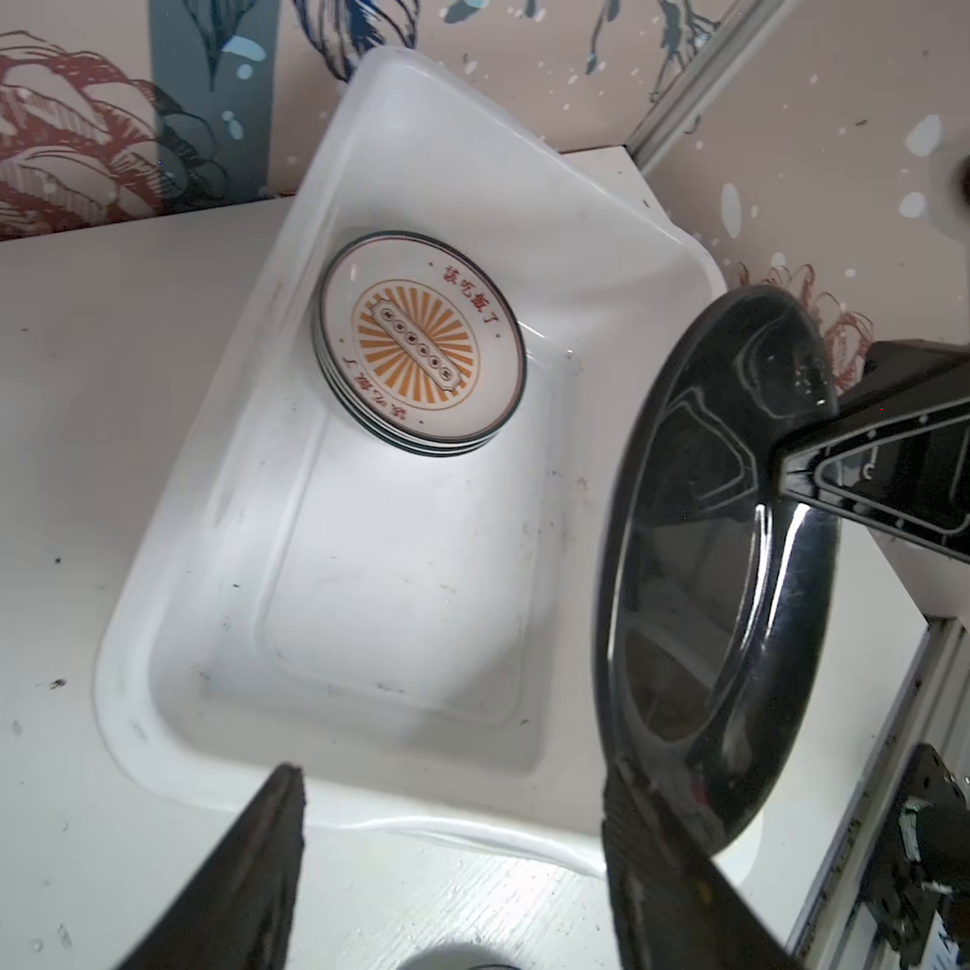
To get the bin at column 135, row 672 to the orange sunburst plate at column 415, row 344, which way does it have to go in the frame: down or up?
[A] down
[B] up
B

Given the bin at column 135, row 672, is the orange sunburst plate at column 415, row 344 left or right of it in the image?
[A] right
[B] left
A

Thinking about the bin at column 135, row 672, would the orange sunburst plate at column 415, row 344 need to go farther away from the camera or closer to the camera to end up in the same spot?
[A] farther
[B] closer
B

